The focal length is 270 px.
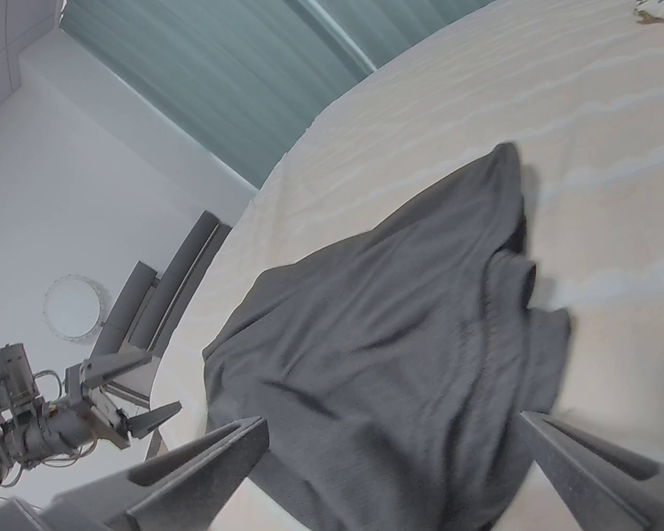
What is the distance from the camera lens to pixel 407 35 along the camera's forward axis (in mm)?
1105

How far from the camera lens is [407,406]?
0.362ft

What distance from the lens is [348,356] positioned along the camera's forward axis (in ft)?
0.50

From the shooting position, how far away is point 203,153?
2228 millimetres

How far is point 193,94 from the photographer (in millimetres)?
1819

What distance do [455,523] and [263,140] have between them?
2293mm

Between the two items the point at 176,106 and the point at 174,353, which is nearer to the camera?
the point at 174,353

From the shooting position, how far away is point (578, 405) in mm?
70

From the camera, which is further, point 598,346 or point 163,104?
point 163,104

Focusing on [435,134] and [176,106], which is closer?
[435,134]

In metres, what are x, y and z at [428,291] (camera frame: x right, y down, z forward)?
(0.050, 0.013, 0.136)

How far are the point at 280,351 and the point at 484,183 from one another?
0.19 meters

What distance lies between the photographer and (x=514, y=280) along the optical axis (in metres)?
0.10

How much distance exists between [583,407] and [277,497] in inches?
7.59

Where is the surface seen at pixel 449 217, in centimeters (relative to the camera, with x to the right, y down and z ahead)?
(7.0, -3.0, 15.3)

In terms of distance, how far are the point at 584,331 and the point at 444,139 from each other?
24.5 cm

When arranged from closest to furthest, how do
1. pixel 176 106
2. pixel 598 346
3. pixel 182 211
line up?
pixel 598 346
pixel 176 106
pixel 182 211

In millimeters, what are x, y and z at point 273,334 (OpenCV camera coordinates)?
(-52, 59, 233)

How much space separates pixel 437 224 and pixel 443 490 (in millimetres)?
140

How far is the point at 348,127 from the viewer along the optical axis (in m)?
0.63

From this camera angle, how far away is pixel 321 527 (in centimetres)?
11.3

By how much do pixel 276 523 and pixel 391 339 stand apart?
0.508 ft

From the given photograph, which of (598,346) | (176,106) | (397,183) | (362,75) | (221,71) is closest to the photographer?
(598,346)
